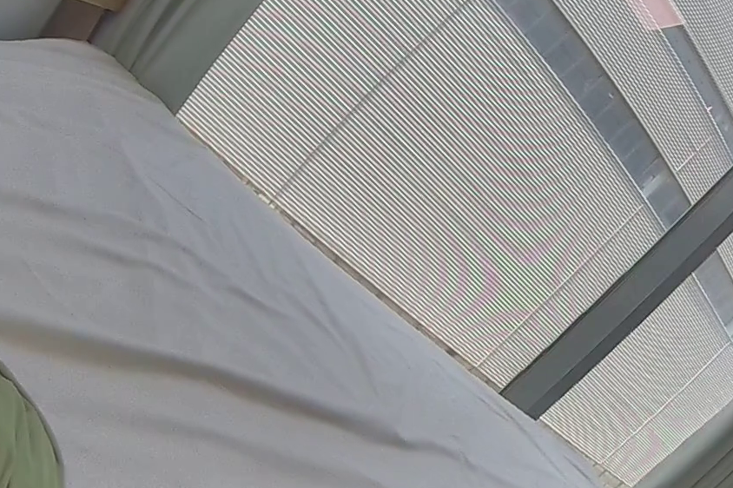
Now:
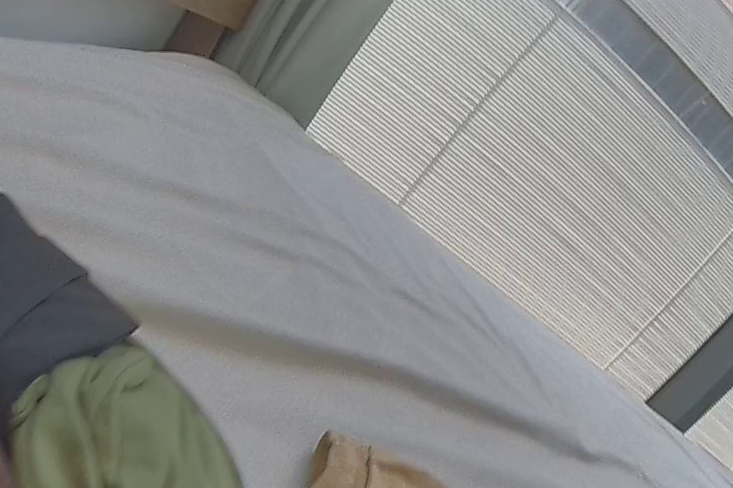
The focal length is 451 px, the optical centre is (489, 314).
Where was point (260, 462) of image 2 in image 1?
[79, 445]
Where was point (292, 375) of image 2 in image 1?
[115, 375]
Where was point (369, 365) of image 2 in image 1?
[187, 363]
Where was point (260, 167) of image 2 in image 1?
[115, 168]
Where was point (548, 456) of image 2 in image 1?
[357, 443]
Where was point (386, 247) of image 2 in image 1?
[232, 245]
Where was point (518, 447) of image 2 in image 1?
[326, 435]
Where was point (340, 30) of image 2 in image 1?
[215, 21]
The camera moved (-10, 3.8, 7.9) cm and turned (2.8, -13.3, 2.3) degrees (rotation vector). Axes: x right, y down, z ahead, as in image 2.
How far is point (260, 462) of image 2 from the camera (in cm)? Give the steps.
In image 1: (79, 445)
Lens distortion: too large to triangulate
Depth ≈ 23.3 cm
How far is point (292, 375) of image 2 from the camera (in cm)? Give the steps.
In image 1: (115, 375)
Lens distortion: too large to triangulate
Depth ≈ 30.8 cm
